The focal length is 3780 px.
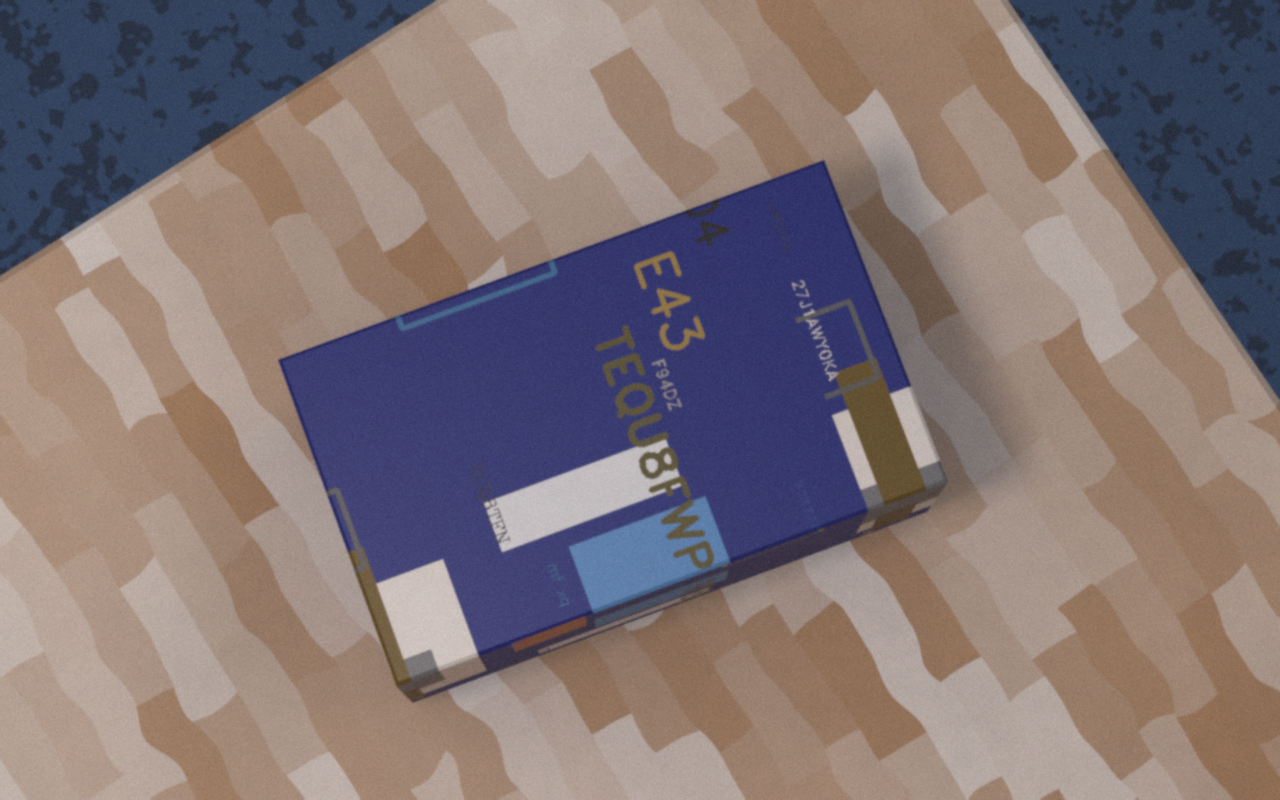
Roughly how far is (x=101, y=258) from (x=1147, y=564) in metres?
0.26

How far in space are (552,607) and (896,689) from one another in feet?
0.33

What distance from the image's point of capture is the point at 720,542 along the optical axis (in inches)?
32.12

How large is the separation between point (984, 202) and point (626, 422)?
12.1 cm

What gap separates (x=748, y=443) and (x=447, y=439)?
65 millimetres

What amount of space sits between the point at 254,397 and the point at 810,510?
0.14 metres

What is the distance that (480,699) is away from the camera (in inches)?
34.39

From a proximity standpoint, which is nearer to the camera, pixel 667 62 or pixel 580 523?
pixel 580 523

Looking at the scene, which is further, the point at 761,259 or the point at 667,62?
the point at 667,62

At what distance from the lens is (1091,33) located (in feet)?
5.75

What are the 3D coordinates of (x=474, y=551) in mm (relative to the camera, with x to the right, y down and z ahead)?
(-36, 33, 815)

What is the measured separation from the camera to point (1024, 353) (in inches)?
34.83

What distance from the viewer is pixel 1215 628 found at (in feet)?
2.87

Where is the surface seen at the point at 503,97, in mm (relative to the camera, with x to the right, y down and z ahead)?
(-32, -71, 893)

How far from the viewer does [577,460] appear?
818 mm

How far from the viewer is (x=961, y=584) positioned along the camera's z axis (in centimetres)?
87.7

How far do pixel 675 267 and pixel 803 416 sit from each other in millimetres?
43

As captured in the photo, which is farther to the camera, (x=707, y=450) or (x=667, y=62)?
(x=667, y=62)

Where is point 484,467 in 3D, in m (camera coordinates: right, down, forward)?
(-0.034, 0.015, 0.818)

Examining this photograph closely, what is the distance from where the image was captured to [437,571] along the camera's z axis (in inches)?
32.08

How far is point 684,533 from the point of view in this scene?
81.6 centimetres
